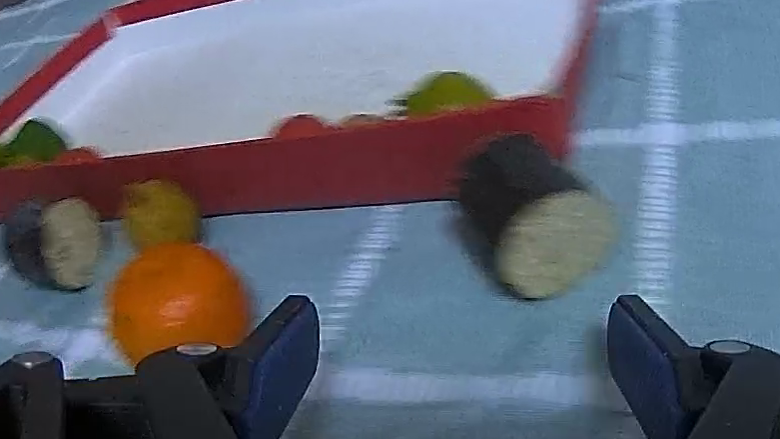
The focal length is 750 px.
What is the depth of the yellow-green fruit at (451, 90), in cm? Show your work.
Real size: about 2.8 cm
Edge pixels: (401, 100), (484, 84)
Size in the image = sqrt((484 - 401)^2 + (100 - 84)^2) = 85 px
Distance from the camera = focal length * real size / size in the image = 750 * 2.8 / 85 = 24.7 cm
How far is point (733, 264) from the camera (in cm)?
18.8
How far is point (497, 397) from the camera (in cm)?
17.1
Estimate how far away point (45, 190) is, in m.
0.280
